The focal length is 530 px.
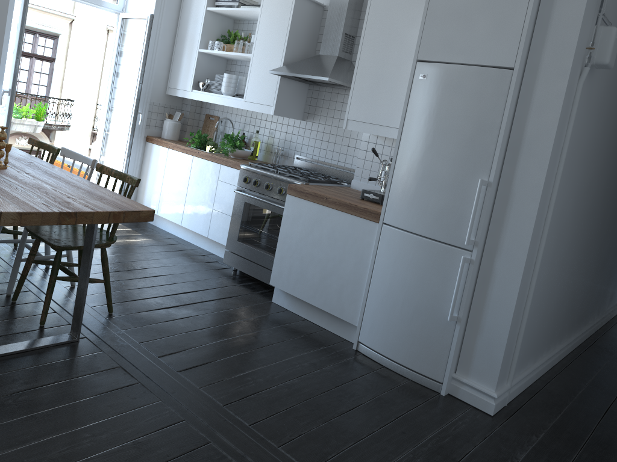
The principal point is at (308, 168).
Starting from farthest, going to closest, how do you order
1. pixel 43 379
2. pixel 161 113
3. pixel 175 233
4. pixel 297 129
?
pixel 161 113 > pixel 175 233 > pixel 297 129 > pixel 43 379

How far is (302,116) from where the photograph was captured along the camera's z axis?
478 cm

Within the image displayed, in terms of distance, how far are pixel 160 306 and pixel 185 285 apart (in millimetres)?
472

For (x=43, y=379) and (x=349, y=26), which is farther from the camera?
(x=349, y=26)

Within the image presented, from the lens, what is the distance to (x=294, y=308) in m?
3.72

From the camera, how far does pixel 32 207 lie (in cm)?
240

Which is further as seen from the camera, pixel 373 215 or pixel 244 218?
pixel 244 218

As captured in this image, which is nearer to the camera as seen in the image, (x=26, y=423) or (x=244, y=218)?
(x=26, y=423)

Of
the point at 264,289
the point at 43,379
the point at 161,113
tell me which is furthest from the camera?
the point at 161,113

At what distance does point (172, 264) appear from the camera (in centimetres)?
425

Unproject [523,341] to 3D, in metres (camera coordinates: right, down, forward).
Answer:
(1.23, 1.00, 3.04)

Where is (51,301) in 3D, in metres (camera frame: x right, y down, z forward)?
(-1.51, 0.79, 3.13)

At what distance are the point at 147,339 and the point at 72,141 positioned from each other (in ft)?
38.3

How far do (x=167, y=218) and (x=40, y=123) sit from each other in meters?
2.23

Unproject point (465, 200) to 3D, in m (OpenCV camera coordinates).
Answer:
(0.85, 0.17, 2.88)

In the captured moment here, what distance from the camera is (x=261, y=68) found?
4.62 metres

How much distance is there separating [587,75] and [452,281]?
4.42 ft

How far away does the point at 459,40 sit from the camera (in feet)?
9.75

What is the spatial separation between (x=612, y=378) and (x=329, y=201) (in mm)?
2316

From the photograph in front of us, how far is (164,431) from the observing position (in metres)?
2.13

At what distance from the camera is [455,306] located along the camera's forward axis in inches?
114

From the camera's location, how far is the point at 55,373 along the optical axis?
7.84ft

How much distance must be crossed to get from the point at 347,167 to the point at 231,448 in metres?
2.66
